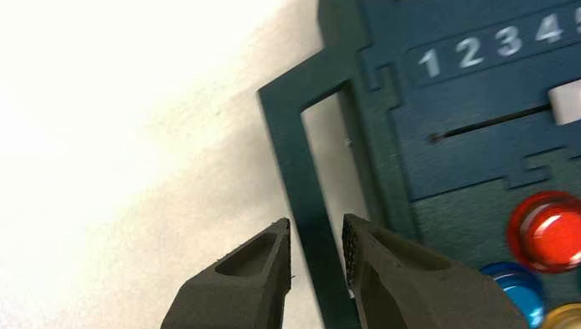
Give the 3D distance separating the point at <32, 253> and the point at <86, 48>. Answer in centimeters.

The point at <86, 48> lies at a distance from the point at <32, 253> of about 14.5 centimeters.

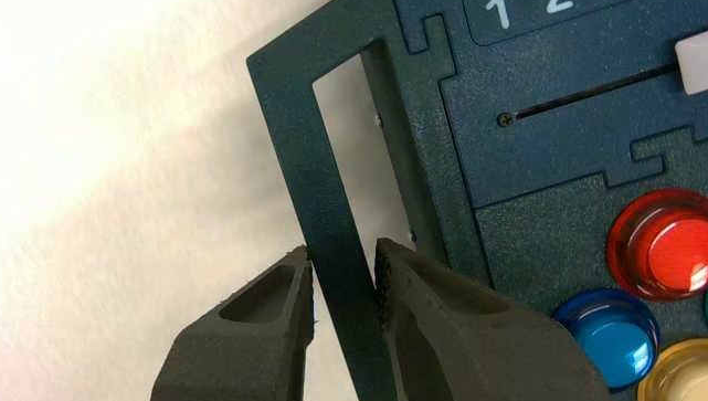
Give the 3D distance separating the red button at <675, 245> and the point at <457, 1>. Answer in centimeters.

The point at <457, 1> lies at a distance from the red button at <675, 245> of about 8.5 centimeters.

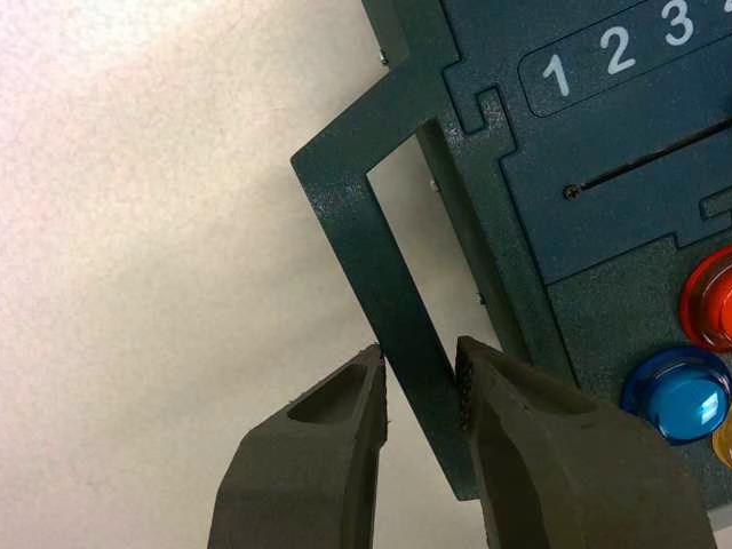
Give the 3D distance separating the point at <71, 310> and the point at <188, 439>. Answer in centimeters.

The point at <188, 439> lies at a distance from the point at <71, 310> of about 8.1 centimeters.

